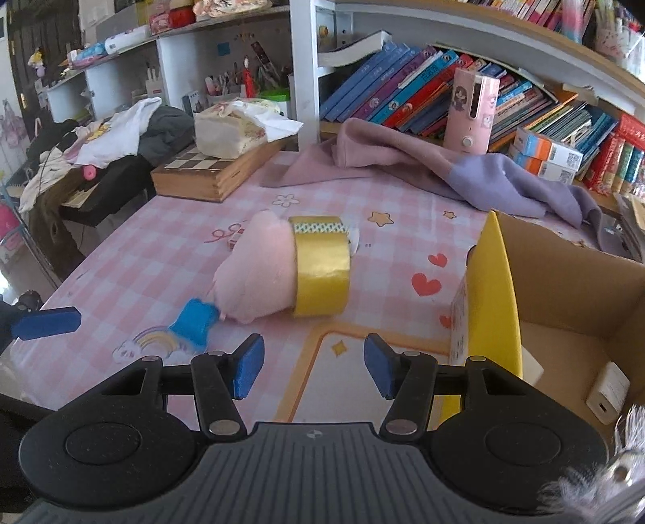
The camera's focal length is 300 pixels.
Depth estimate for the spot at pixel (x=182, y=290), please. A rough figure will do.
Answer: The spot at pixel (x=182, y=290) is at a depth of 0.32 metres.
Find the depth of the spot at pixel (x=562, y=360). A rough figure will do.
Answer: The z-distance from the camera to the spot at pixel (x=562, y=360) is 0.23 metres.
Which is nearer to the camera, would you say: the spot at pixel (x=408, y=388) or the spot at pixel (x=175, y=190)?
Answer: Between the spot at pixel (x=408, y=388) and the spot at pixel (x=175, y=190), the one that comes first in depth is the spot at pixel (x=408, y=388).
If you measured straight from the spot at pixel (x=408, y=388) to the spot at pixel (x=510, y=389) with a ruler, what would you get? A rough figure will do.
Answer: A straight line from the spot at pixel (x=408, y=388) to the spot at pixel (x=510, y=389) would be 0.03 metres long.
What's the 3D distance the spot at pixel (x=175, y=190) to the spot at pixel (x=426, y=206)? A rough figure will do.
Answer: The spot at pixel (x=175, y=190) and the spot at pixel (x=426, y=206) are 0.40 metres apart.
